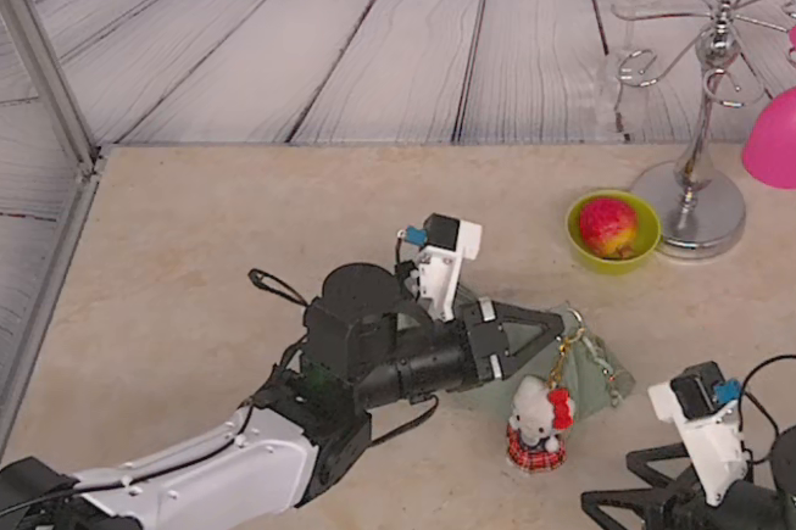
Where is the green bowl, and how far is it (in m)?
(613, 233), 1.068 m
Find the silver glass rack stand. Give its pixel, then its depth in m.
(692, 207), 1.146 m
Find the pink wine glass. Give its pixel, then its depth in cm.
(784, 143), 99.1 cm
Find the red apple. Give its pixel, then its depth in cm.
(608, 224), 107.7 cm
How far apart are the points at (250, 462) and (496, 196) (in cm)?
65.3
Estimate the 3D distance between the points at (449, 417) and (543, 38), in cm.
47.9
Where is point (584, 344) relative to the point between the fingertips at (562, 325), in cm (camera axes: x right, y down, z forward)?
2.1, 1.8, 1.6
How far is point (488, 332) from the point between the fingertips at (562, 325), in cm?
7.8
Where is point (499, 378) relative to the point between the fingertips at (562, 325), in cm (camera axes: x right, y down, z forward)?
-5.6, 3.6, -5.1
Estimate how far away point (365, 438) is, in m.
0.689
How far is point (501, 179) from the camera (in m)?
1.211
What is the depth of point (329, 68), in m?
1.176
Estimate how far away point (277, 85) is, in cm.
120.0
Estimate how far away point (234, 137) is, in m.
1.273
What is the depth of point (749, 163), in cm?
102.6
